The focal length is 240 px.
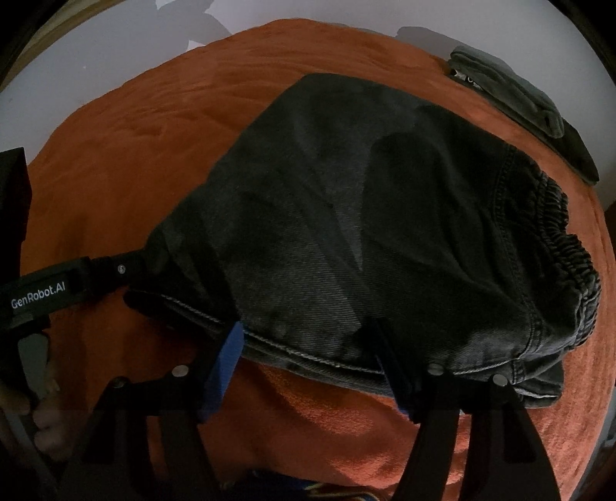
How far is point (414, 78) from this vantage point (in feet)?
1.516

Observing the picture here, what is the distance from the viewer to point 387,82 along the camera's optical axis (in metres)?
0.421

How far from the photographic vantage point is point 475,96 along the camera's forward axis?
1.596 feet

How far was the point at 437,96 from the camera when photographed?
421mm

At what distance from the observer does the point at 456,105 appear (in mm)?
414

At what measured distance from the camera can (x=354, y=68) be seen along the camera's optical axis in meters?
0.453

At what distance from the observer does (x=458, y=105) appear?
41.6 cm

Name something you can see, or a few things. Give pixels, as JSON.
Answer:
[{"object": "folded green garment", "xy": [520, 100]}, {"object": "orange blanket", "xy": [135, 173]}]

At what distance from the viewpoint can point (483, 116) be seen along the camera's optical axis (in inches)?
16.23

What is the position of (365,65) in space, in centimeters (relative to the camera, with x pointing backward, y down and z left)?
(-47.0, -53.0, -15.7)
